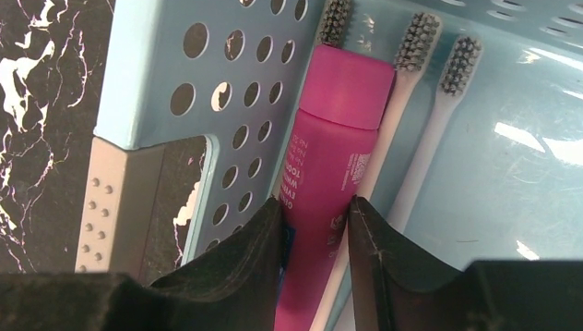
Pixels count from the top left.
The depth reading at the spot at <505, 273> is three centimetres.
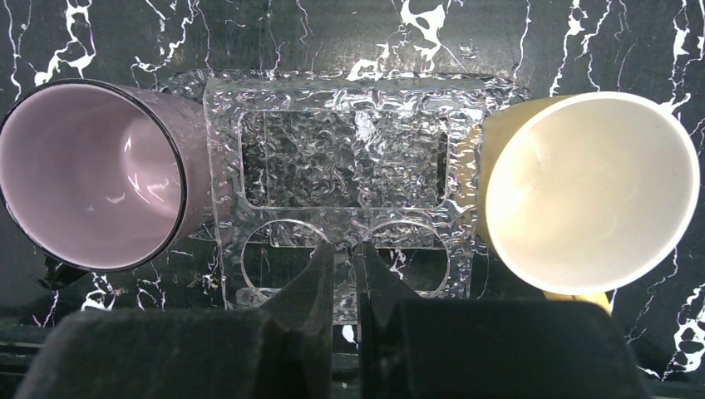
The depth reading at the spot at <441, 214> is fourteen centimetres.
